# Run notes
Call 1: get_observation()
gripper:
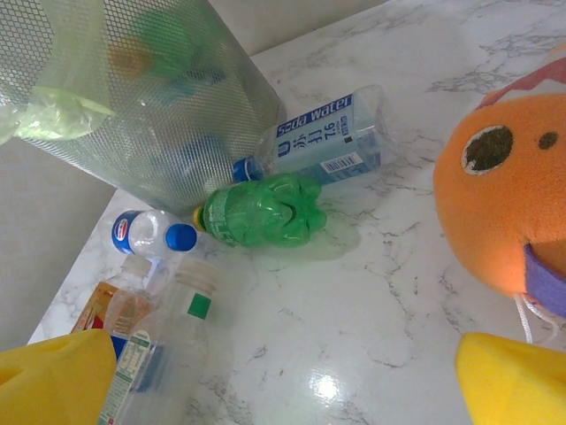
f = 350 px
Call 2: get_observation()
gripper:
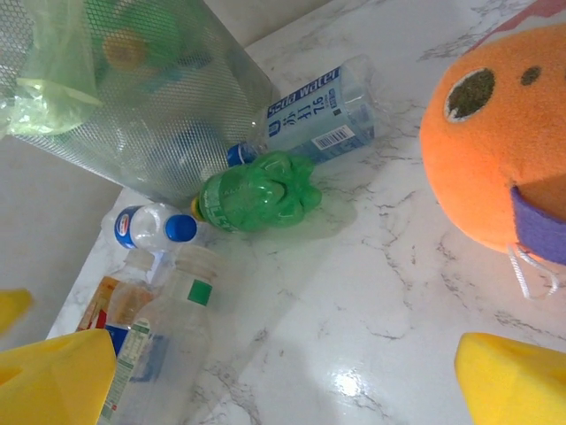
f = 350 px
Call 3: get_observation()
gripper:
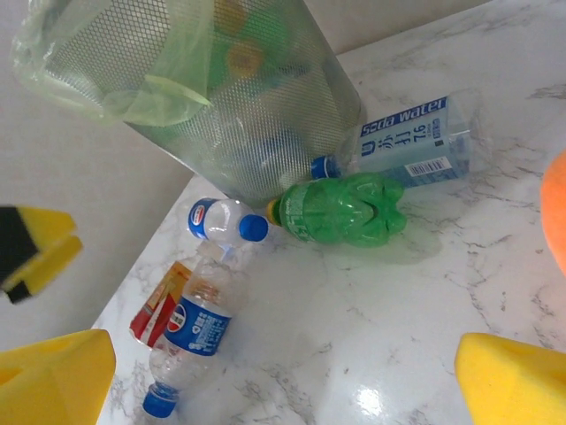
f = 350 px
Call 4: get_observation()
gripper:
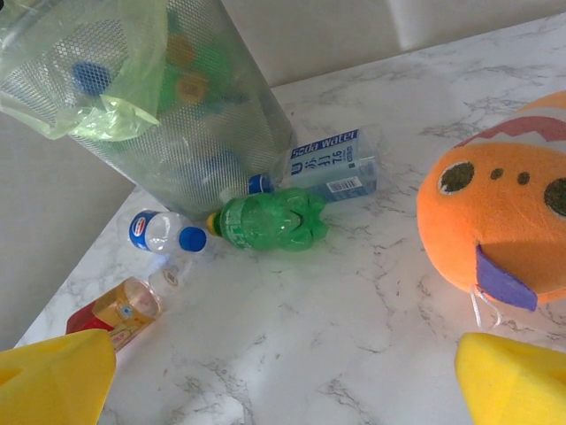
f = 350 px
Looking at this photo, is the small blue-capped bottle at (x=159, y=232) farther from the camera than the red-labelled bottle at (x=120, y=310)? yes
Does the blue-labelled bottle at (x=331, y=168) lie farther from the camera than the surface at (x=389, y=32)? no
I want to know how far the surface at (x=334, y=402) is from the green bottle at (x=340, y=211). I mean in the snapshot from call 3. 14.2 cm
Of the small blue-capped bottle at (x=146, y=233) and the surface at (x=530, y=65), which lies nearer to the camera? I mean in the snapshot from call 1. the surface at (x=530, y=65)
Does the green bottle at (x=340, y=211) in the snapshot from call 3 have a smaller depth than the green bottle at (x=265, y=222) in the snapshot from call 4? yes
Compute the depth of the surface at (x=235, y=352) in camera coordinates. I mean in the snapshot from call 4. 32.5 cm
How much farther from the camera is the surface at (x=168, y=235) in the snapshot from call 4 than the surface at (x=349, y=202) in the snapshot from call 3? 16.4 cm
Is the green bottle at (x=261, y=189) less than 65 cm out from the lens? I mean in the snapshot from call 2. yes
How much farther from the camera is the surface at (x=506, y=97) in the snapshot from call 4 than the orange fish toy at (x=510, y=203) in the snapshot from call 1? 20.7 cm
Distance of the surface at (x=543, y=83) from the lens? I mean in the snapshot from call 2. 12.3 cm
